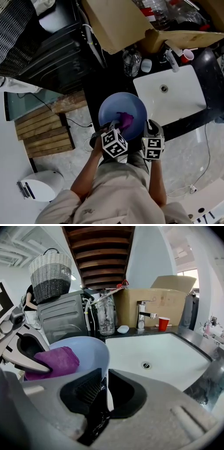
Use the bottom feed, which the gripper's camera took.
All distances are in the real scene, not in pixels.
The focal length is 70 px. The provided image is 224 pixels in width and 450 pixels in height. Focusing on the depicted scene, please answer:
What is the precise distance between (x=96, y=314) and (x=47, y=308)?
475 mm

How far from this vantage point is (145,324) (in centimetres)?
44.3

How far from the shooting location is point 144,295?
33.5 centimetres

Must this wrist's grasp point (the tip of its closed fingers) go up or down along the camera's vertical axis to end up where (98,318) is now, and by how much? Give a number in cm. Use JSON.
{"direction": "up", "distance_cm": 15.2}

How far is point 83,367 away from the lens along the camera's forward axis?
0.526 feet

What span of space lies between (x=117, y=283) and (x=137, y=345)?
228.8 centimetres

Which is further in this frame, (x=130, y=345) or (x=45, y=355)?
(x=130, y=345)

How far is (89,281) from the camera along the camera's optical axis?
5.005 feet

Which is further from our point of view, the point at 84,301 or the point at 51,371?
the point at 84,301

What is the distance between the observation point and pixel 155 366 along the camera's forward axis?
0.33 meters

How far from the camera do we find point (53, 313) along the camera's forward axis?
437mm

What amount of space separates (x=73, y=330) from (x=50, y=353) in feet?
1.62

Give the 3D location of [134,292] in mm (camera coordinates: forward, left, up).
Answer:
(328, -136, 260)

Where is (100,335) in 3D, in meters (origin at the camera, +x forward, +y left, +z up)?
(0.356, 0.061, 0.016)

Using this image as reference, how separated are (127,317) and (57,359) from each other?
0.43 meters

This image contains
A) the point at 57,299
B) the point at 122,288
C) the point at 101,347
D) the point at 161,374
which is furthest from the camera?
the point at 57,299

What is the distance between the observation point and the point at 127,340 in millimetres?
347

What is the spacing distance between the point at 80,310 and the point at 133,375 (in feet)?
1.80

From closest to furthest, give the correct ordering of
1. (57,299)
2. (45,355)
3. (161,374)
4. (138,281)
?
1. (45,355)
2. (161,374)
3. (57,299)
4. (138,281)

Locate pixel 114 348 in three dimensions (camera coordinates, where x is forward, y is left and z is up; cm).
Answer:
(34.8, -1.5, -5.4)

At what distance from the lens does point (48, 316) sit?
0.44 metres

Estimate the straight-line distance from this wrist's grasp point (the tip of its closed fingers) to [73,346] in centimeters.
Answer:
19.2

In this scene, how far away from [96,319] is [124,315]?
0.30 m

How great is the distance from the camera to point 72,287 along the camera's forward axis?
2387 mm

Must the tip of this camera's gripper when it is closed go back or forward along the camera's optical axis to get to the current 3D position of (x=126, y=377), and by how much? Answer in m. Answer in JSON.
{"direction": "back", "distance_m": 0.027}

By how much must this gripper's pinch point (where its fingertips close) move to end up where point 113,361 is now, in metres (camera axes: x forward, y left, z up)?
(0.236, -0.024, -0.073)
